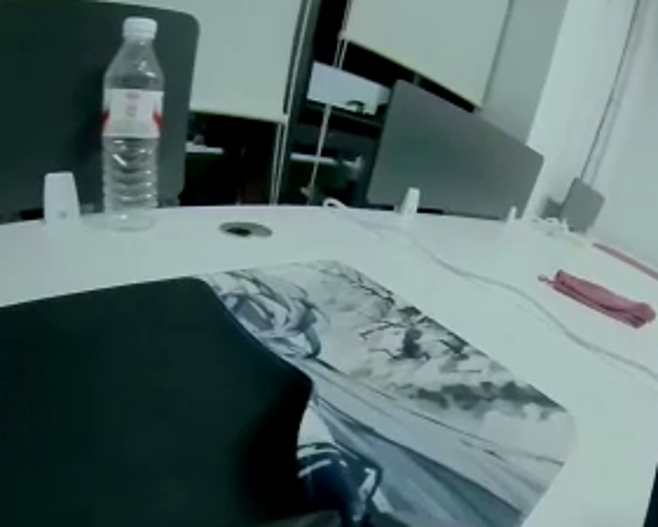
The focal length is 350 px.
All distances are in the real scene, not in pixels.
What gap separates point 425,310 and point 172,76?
15.90 inches

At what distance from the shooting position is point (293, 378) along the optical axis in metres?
0.20

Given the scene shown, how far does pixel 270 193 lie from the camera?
2.704 ft

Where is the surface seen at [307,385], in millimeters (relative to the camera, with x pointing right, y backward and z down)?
(-13, -201, 72)

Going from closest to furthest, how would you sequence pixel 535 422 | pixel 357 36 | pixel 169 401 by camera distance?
pixel 169 401 < pixel 535 422 < pixel 357 36

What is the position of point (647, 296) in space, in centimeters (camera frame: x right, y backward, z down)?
(86.0, -75.6, 4.5)

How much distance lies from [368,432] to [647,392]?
333 mm

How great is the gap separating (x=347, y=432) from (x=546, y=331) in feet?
0.99

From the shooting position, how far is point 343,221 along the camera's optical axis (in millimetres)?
600

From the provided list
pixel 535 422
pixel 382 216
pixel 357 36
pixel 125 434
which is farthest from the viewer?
pixel 357 36

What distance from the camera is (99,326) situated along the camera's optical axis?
21.5 cm

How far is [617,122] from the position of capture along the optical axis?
5.833 feet

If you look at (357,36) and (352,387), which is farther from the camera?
(357,36)

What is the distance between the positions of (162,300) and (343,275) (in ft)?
0.61

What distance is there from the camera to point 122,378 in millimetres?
177

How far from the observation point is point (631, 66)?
64.85 inches

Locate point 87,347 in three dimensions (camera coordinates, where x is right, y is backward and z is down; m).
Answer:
(-0.150, -0.194, 0.046)

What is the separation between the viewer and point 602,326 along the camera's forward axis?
1.388ft

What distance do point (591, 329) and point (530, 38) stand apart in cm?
121.7

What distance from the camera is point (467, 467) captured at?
6.28 inches

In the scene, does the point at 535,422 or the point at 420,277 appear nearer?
the point at 535,422

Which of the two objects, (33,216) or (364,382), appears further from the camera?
(33,216)

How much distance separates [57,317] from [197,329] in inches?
4.04
